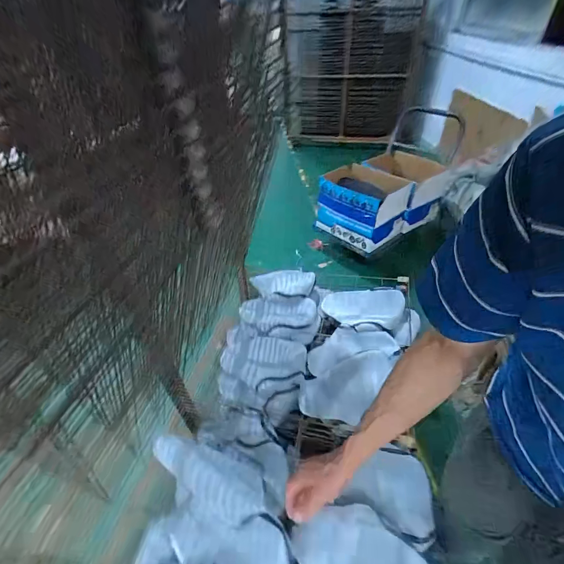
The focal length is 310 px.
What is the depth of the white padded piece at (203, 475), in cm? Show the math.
Endpoints: (153, 455), (266, 510)
Physical span ~ 30.4 cm
Span in pixels = sqrt((266 - 153)**2 + (510 - 455)**2) = 126 px
Depth = focal length * physical span / span in pixels = 310 * 30.4 / 126 = 74.8 cm
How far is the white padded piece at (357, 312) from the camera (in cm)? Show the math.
Endpoints: (320, 309), (405, 309)
Physical span ~ 29.9 cm
Span in pixels = 405 - 320 = 85 px
Depth = focal length * physical span / span in pixels = 310 * 29.9 / 85 = 109.0 cm
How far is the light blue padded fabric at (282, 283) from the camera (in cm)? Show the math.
Endpoints: (250, 282), (315, 282)
Physical span ~ 25.0 cm
Span in pixels = 315 - 250 = 65 px
Depth = focal length * physical span / span in pixels = 310 * 25.0 / 65 = 119.2 cm
